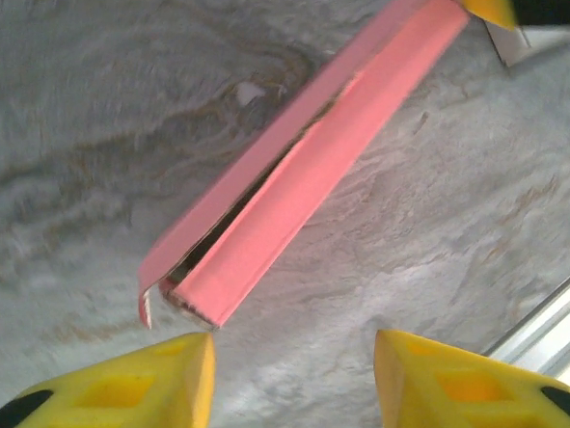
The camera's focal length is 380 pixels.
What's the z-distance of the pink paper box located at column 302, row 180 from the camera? Around 14.5 cm.
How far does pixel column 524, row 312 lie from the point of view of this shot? Roughly 33.4 cm.
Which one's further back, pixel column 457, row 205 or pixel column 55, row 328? I think pixel column 457, row 205.
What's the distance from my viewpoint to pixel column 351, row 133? Its depth is about 15.8 cm.
